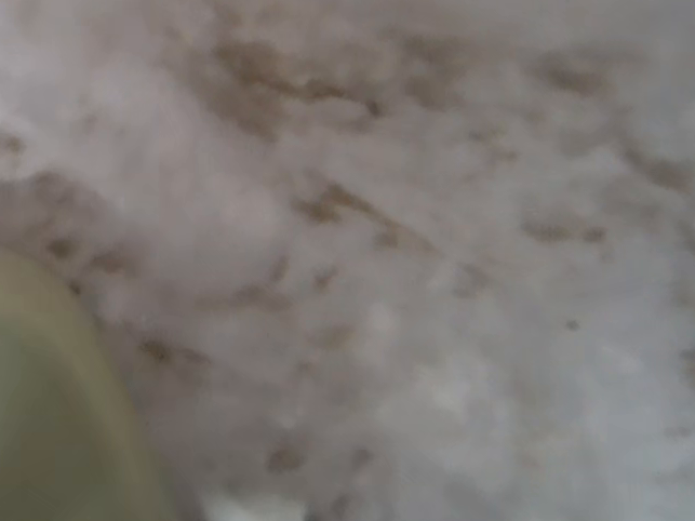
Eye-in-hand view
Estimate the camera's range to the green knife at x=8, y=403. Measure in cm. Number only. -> 7.6
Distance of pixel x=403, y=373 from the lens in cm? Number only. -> 9.5
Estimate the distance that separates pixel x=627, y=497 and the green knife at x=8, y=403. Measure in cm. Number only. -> 8.0
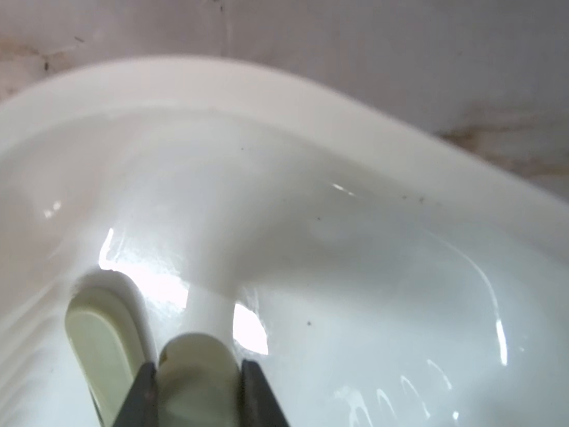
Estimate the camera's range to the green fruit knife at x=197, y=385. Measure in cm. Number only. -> 8.3
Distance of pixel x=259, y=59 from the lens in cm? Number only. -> 9.8
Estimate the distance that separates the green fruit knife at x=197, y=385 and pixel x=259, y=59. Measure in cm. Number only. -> 8.2
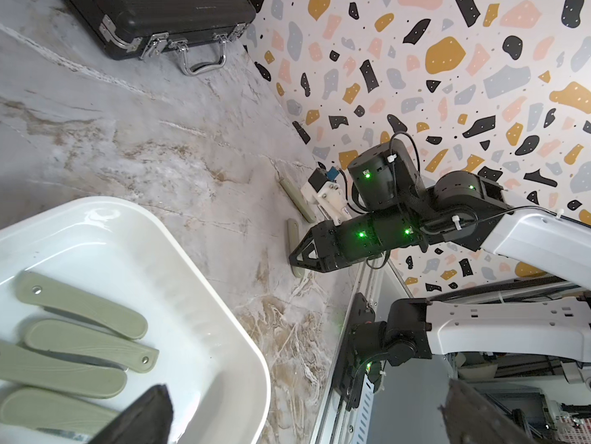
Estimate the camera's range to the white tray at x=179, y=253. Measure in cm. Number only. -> 26.3
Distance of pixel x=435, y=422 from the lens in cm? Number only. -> 66.7
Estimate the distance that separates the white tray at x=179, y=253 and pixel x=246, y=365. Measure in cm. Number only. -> 12.9
